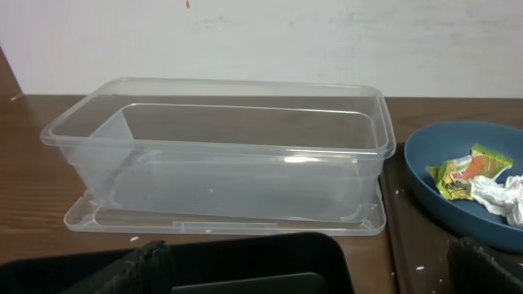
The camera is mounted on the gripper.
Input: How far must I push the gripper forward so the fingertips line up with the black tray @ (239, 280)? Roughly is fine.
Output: 12 cm
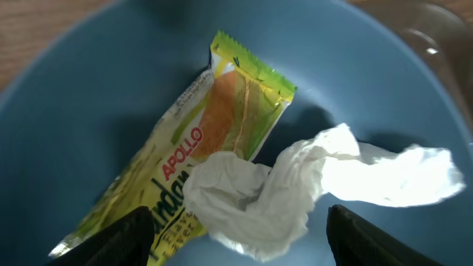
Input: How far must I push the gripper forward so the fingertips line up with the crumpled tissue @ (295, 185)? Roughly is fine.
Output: 2 cm
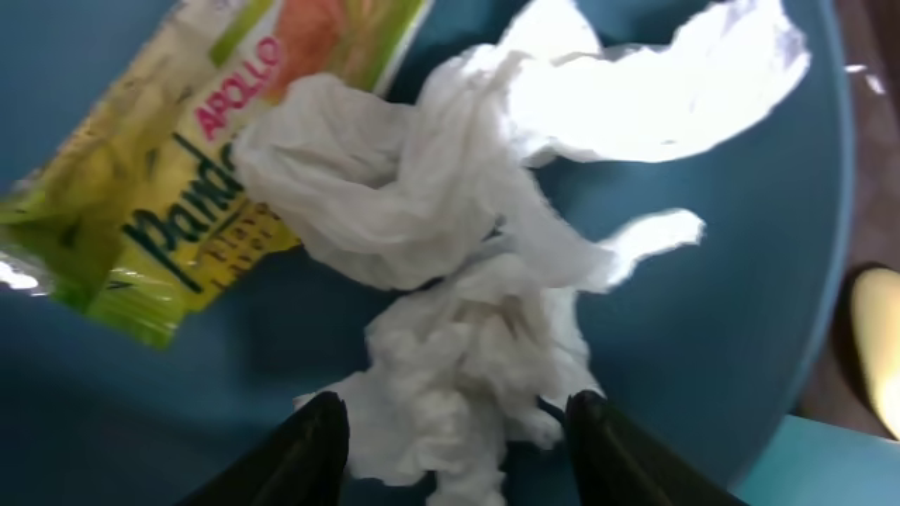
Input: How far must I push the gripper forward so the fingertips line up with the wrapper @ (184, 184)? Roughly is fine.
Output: 3 cm
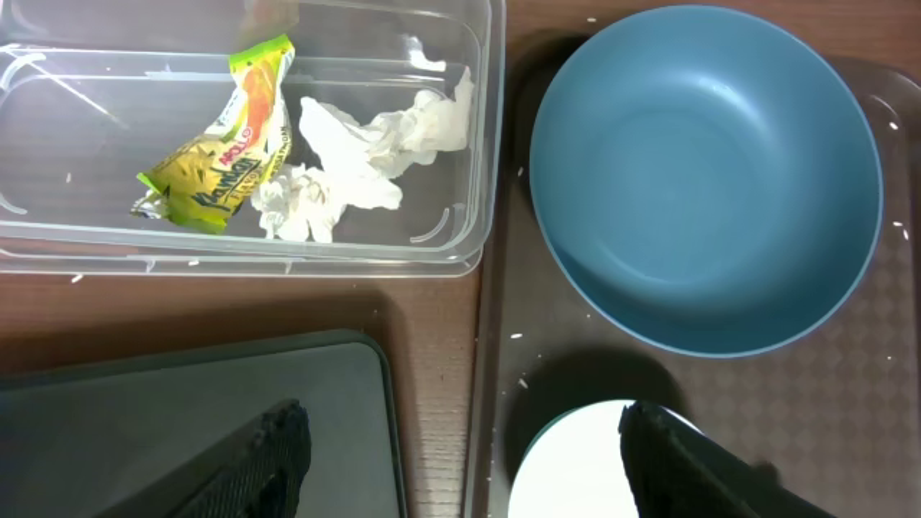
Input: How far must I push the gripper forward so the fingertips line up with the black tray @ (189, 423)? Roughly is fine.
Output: 13 cm
